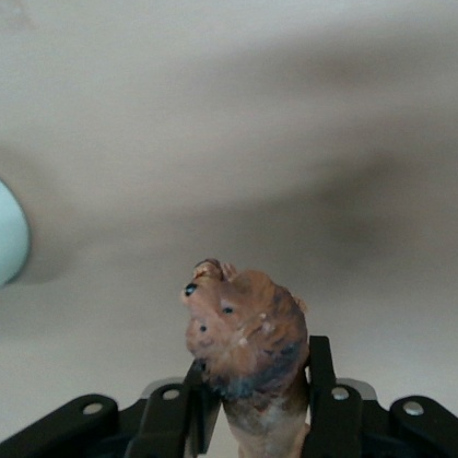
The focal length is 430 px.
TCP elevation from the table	0.128 m
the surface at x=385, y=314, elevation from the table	0.000 m
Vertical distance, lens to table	0.249 m
